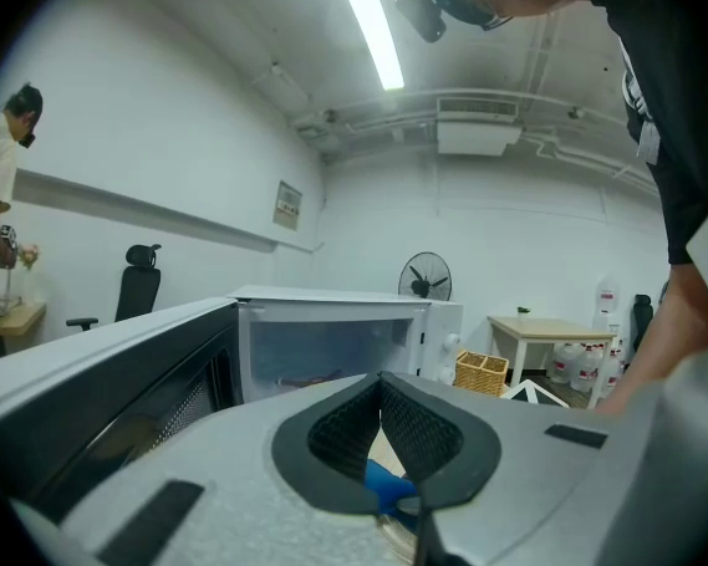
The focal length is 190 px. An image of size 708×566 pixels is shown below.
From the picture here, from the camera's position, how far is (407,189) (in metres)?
2.356

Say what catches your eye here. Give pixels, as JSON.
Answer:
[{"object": "blue cloth", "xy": [387, 489]}]

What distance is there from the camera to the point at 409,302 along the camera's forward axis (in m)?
0.332

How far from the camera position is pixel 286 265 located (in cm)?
251.5

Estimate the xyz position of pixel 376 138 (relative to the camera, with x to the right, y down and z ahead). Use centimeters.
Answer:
(29.7, -218.1, 240.5)

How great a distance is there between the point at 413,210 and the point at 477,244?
0.926 m

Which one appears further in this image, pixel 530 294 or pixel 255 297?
pixel 530 294

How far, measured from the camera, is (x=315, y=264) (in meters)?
2.873

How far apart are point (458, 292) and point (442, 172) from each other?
5.404 ft

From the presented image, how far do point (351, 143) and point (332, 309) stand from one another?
318.7 centimetres

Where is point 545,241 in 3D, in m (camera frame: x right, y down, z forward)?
(2.346, -0.509, 1.621)

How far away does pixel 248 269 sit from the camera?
2035mm

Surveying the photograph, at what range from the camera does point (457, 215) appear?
6.865 feet

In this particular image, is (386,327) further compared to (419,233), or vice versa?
(419,233)

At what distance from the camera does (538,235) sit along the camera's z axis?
5.460 feet

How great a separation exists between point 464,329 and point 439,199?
5.546 feet

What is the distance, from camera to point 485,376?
37.7 cm

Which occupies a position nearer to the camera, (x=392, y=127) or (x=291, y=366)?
(x=291, y=366)
